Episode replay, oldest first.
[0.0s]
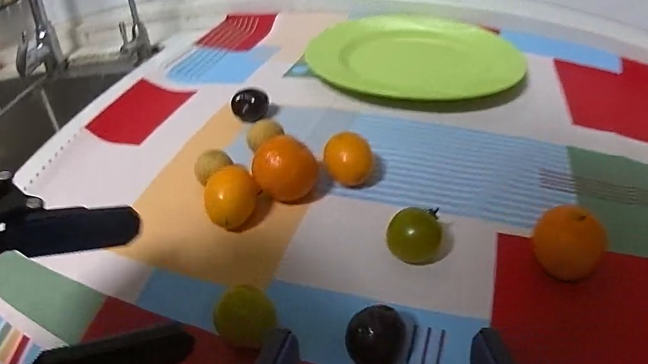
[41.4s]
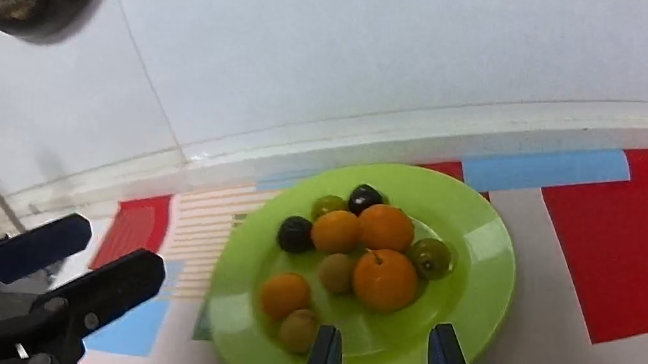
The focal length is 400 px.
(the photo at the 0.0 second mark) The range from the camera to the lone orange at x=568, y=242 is 18 cm.
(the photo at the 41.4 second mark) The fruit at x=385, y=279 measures 4 cm across.
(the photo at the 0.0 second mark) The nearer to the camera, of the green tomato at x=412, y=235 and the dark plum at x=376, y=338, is the dark plum.
